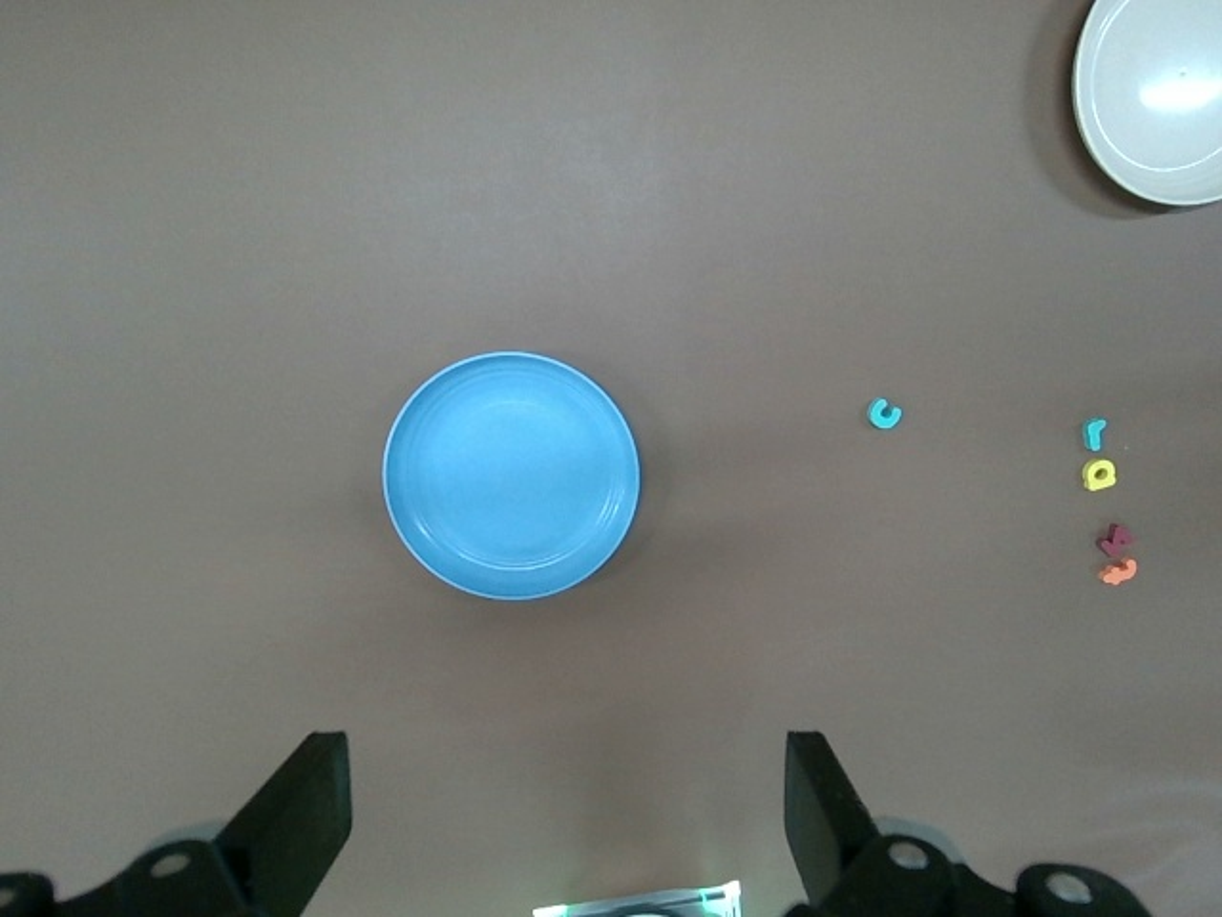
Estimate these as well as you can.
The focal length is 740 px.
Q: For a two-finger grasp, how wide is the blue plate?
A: about 19.9 centimetres
